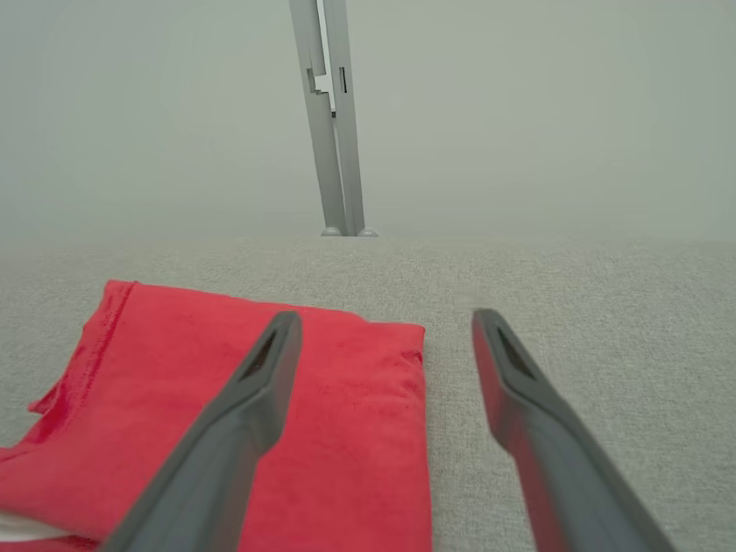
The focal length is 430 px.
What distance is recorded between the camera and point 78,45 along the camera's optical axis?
71.2 centimetres

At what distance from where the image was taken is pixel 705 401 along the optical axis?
0.237 metres

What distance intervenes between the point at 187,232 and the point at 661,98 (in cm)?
82.8

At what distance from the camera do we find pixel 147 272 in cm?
41.3

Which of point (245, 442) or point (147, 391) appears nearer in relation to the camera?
point (245, 442)

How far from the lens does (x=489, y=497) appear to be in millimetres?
199

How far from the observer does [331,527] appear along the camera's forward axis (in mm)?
169

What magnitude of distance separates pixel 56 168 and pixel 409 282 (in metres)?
0.832

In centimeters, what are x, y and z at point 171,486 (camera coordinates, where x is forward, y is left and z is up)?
(6.2, 2.9, -3.1)

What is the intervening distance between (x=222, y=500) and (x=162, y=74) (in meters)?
0.808

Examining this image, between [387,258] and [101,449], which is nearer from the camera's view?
[101,449]

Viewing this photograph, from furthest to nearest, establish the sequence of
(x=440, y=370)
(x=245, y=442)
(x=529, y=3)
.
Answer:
(x=529, y=3) > (x=440, y=370) > (x=245, y=442)

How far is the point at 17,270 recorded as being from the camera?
17.58 inches

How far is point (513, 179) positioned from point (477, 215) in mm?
80

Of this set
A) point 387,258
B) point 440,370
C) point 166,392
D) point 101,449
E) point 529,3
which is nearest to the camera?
point 101,449

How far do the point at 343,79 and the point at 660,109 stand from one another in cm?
45.7

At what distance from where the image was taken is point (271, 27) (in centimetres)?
65.1

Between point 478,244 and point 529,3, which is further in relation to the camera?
point 529,3

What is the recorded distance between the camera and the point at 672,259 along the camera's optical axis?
1.239 feet

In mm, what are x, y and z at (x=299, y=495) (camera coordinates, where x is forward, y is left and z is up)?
(181, 29, -93)

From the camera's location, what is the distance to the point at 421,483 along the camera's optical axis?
187 millimetres

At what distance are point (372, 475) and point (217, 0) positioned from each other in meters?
0.710

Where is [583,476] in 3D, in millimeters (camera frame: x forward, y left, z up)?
(65, -33, -31)
